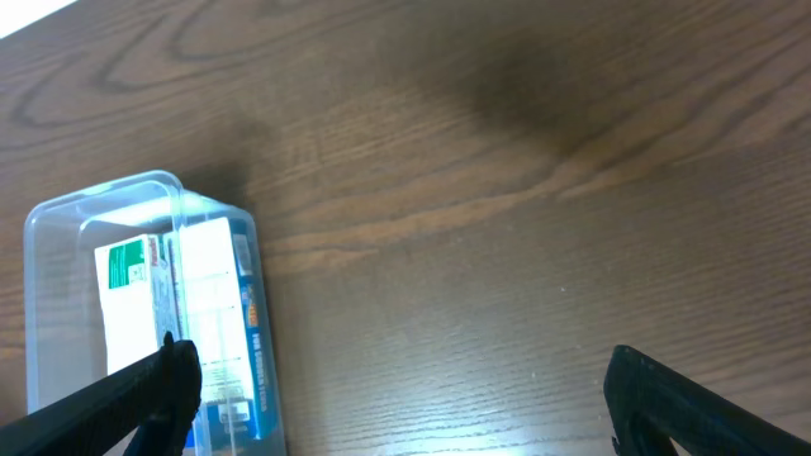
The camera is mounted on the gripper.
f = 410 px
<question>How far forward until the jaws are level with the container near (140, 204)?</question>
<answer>Around 20.5 cm</answer>
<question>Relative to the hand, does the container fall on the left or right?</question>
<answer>Left</answer>
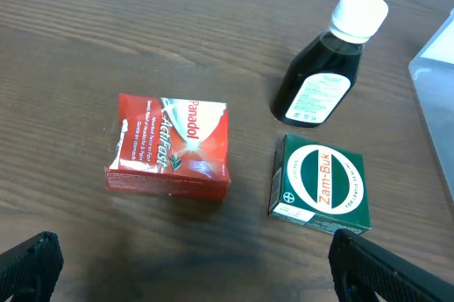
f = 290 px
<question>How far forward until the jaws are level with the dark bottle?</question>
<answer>Around 14.1 cm</answer>
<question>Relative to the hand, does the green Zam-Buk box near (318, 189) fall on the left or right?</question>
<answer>Right</answer>
